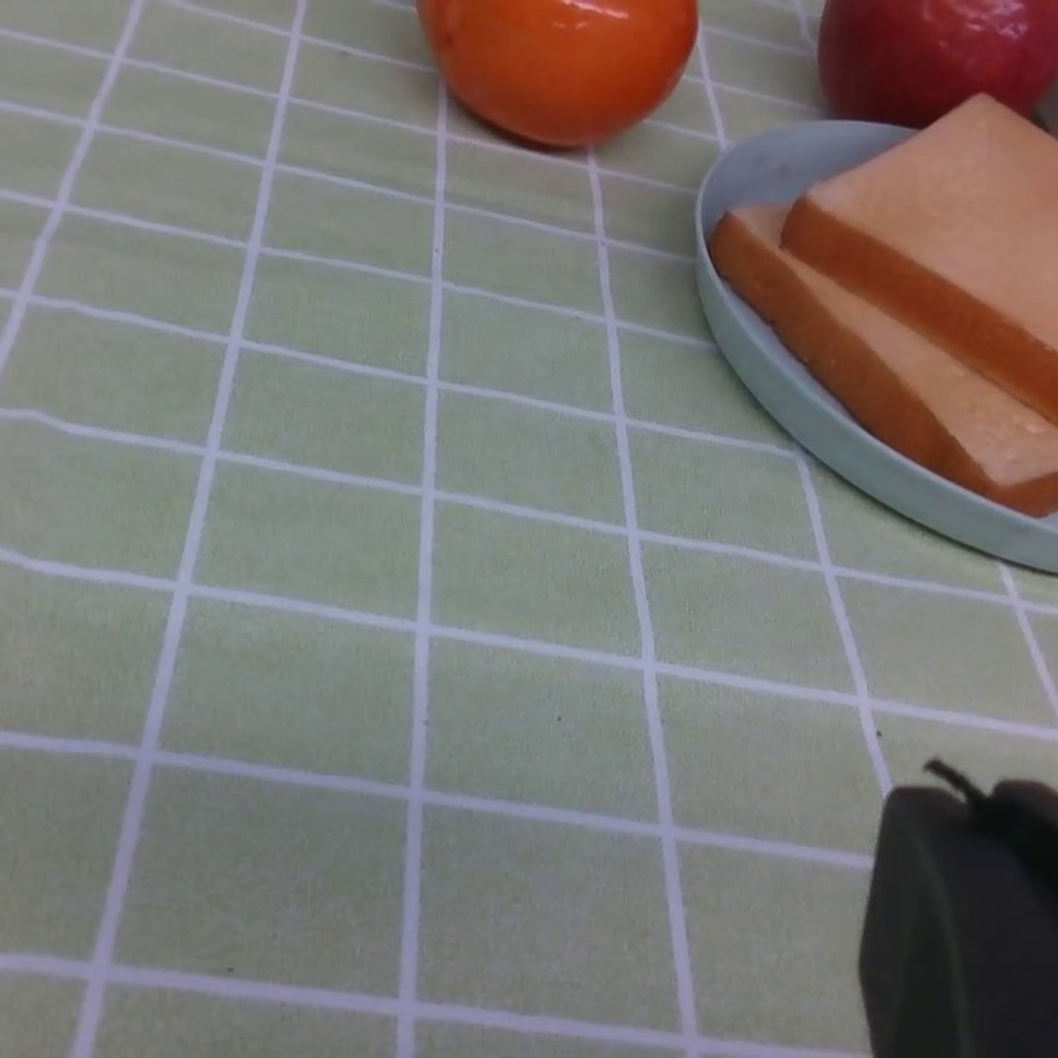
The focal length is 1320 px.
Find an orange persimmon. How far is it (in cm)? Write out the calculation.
Position in the image: (557, 68)
Edge pixels: (441, 74), (682, 74)
Apparent size = 682 - 441 = 241 px
True size: about 7.0 cm
Distance = focal length * true size / apparent size = 1320 * 7.0 / 241 = 38.3 cm
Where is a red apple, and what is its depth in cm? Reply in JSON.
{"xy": [910, 53], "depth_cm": 42.1}
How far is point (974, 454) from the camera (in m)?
0.314
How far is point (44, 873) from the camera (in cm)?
20.6
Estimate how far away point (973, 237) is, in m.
0.353
